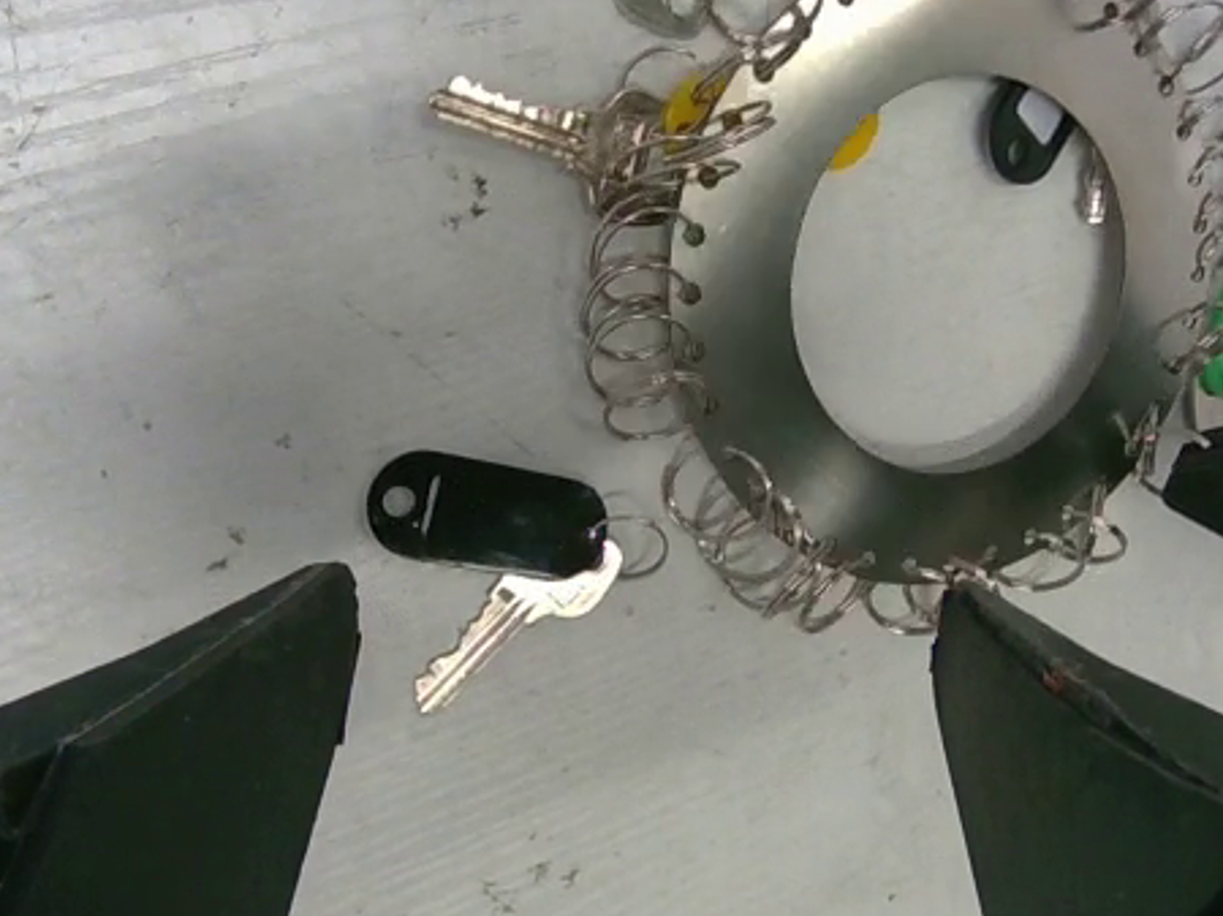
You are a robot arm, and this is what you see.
length the black-tagged key at (x=449, y=509) please
(A) 2.4cm
(B) 1.2cm
(C) 4.8cm
Answer: C
Before I do anything, I need to know how wide the black-tagged key at (x=449, y=509) is.
(A) 2.1cm
(B) 3.1cm
Answer: A
Please tell me the depth of the black-tagged key at (x=449, y=509) as seen from the camera.
(A) 21.0cm
(B) 12.9cm
Answer: A
